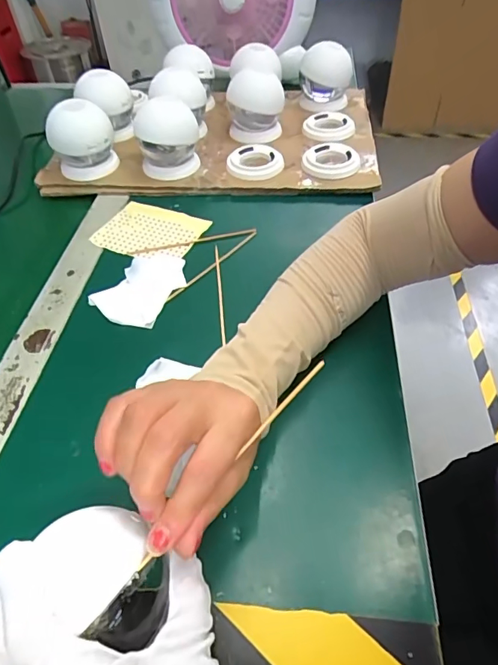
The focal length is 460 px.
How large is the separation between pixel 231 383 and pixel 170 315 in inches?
6.22

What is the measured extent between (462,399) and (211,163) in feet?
4.205

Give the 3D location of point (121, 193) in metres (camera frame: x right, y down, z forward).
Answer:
(-0.160, -0.175, 0.580)

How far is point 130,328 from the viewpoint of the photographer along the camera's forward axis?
1.388ft

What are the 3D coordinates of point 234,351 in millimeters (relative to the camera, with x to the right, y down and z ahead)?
(-10, 13, 322)

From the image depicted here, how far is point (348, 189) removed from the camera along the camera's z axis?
55.9cm

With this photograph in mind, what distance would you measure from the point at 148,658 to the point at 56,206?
55.8cm

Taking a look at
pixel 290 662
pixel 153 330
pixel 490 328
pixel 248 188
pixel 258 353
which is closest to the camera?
pixel 290 662

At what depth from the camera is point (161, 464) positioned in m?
0.210

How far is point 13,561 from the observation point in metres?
0.204

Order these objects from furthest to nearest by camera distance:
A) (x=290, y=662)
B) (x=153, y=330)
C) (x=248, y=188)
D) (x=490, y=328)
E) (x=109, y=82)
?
(x=490, y=328), (x=109, y=82), (x=248, y=188), (x=153, y=330), (x=290, y=662)

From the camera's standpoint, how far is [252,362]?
31.7 cm

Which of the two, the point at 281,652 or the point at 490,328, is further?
the point at 490,328

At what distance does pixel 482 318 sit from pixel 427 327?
0.653 ft

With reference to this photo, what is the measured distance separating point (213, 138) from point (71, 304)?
0.354m

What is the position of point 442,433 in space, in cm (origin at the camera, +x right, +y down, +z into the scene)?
(65.6, 34.3, 155.8)

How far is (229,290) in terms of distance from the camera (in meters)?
0.501

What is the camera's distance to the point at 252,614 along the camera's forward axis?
26.4cm

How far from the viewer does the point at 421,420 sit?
5.093 feet

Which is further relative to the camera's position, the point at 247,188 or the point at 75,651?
the point at 247,188

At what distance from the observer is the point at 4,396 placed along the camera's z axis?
1.231 feet

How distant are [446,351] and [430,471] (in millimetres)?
420

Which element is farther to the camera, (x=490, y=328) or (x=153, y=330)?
(x=490, y=328)
